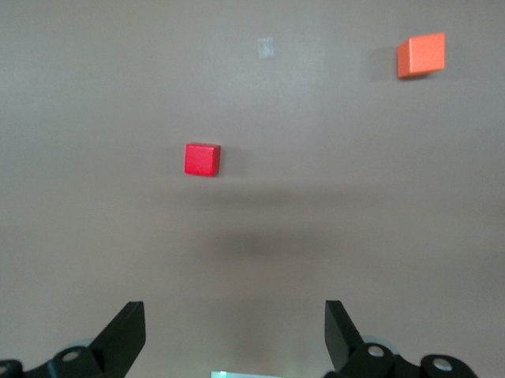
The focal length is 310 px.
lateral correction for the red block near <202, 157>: left
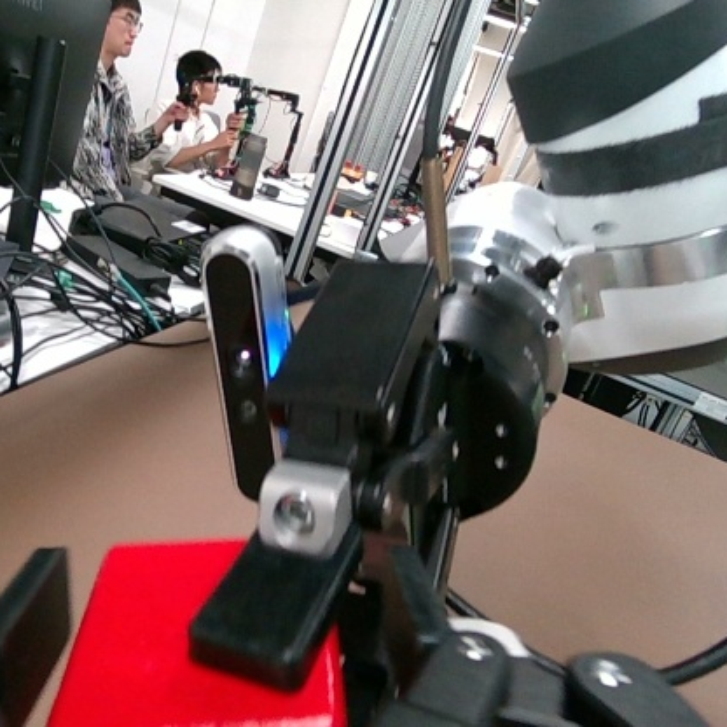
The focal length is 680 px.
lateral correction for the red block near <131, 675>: left
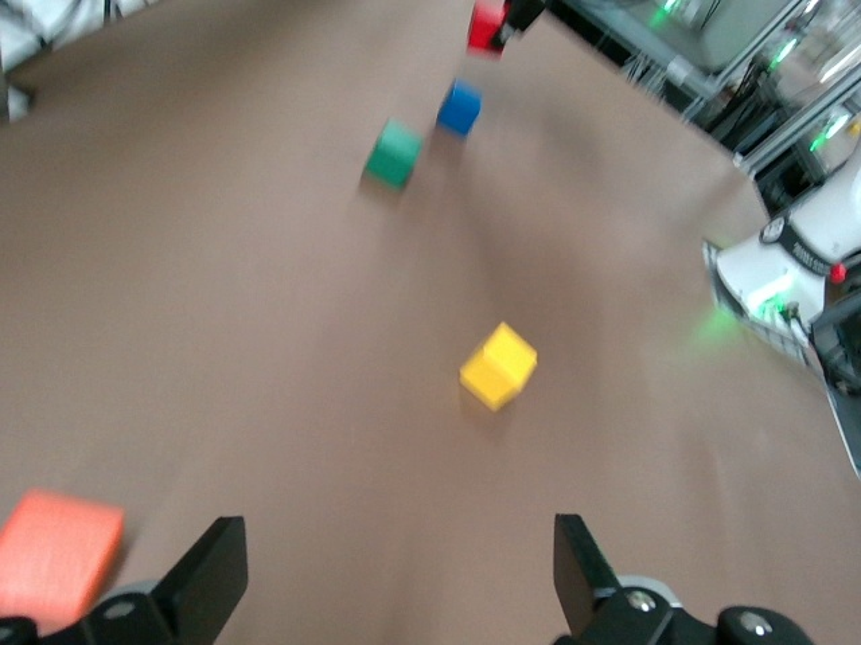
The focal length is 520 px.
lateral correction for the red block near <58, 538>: left
